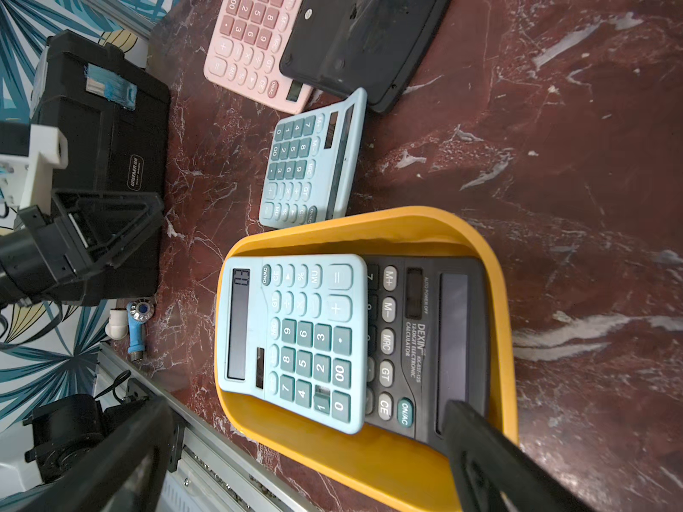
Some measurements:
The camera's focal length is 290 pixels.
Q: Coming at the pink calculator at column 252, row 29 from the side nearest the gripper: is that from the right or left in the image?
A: Right.
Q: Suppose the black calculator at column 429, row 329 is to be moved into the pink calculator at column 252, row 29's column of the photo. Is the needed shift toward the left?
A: Yes.
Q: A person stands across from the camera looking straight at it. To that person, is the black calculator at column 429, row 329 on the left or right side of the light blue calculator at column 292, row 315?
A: Left.
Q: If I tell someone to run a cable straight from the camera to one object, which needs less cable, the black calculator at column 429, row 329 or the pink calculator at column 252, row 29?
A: The black calculator.
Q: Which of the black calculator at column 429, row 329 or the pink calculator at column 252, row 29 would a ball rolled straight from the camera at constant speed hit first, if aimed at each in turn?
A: The black calculator.
